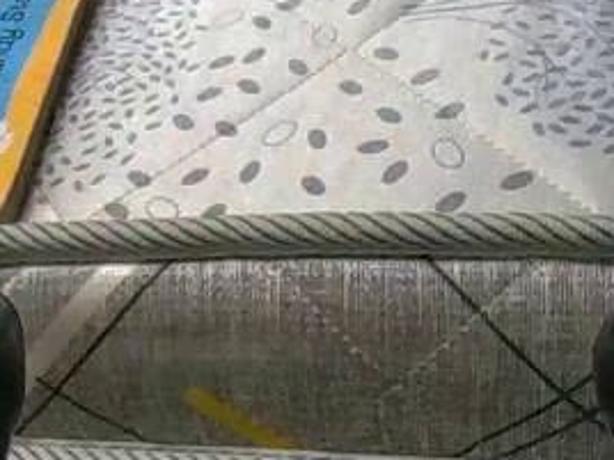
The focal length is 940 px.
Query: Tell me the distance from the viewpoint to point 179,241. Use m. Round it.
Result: 0.25 metres.
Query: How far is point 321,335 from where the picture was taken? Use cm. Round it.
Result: 24 centimetres.
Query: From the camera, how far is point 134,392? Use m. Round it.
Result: 0.26 metres.
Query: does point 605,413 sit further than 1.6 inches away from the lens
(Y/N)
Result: Y.
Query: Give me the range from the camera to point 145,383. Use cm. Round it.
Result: 26 centimetres.
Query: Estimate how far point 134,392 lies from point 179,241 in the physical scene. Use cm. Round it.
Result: 5 centimetres.
